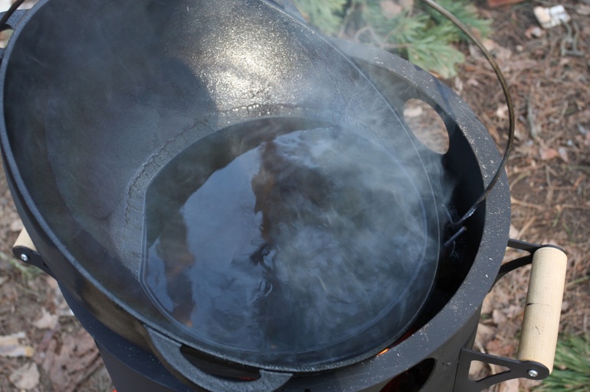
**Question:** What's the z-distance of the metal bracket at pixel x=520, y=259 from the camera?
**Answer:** 81.2 centimeters.

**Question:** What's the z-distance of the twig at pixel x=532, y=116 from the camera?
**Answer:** 128.2 centimeters.

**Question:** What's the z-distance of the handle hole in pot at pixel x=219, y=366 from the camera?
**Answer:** 67.5 centimeters.

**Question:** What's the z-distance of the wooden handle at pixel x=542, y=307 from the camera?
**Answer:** 76.6 centimeters.

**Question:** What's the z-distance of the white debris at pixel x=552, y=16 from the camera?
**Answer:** 141.1 centimeters.

